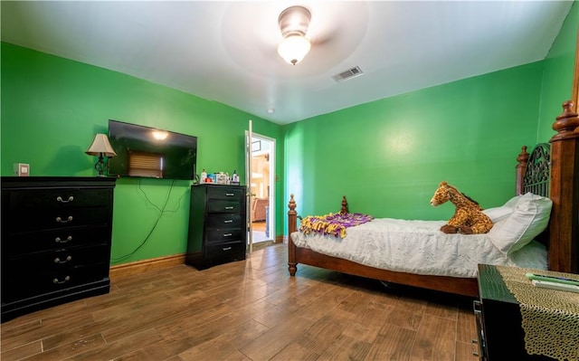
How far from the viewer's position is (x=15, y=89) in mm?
2074

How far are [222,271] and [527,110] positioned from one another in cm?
400

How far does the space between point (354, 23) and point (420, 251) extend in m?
2.01

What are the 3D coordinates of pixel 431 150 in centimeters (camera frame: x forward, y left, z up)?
(303, -195, 41)

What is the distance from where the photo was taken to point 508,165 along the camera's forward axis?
2549 mm

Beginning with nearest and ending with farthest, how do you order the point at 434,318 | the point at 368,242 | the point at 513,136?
1. the point at 434,318
2. the point at 368,242
3. the point at 513,136

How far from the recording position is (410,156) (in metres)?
3.18

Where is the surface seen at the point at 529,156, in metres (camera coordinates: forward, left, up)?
(2.23, -2.44, 0.24)

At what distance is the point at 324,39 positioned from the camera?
2055 millimetres

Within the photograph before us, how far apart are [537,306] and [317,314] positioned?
1374mm

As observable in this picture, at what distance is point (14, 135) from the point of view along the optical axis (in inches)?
80.9

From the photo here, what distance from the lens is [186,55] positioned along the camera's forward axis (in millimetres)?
2330

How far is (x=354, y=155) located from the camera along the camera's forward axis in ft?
12.2

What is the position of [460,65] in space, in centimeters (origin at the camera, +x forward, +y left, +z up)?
(251, -195, 131)

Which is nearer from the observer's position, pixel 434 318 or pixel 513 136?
pixel 434 318

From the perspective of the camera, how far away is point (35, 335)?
1.48 metres

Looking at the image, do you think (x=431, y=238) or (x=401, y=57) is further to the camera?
(x=401, y=57)

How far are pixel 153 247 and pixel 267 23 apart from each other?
2855 mm

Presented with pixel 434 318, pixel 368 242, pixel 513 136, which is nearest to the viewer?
pixel 434 318

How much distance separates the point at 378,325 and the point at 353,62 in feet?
8.30

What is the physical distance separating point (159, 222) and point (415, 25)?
3.52 metres

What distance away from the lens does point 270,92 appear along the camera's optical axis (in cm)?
321
